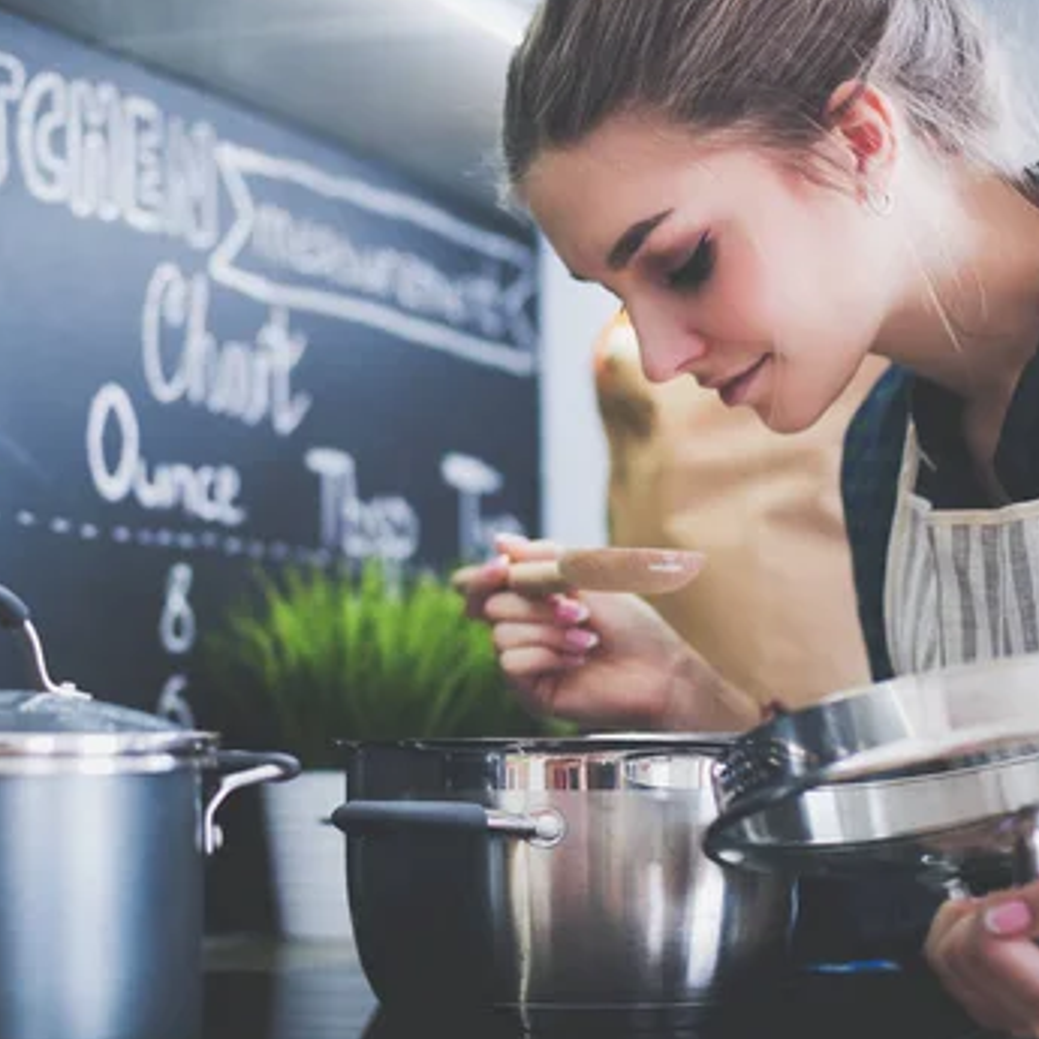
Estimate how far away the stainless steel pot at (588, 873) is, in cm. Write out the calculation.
Edge pixels: (347, 888), (794, 882)
Physical span ≈ 21.3 cm
Span in the image = √((794 - 347)² + (888 - 882)²) = 447 px
Focal length ≈ 2180 px
Depth = focal length × physical span / span in the image = 2180 × 21.3 / 447 = 103.9 cm
